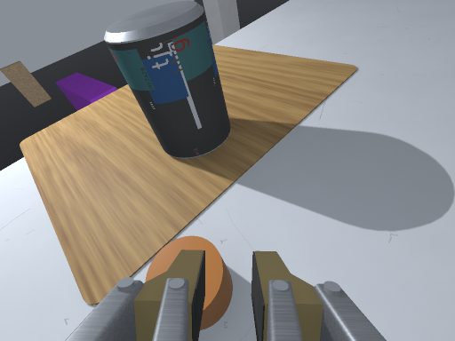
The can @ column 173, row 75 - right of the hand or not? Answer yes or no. No.
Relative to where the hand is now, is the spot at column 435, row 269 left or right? right
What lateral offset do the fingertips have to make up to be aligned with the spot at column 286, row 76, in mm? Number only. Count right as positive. +72
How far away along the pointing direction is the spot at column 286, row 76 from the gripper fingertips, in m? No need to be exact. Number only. 0.22
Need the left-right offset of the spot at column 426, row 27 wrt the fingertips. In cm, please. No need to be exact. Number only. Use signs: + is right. +27
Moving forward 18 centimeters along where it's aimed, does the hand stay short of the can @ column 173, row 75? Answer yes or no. No.
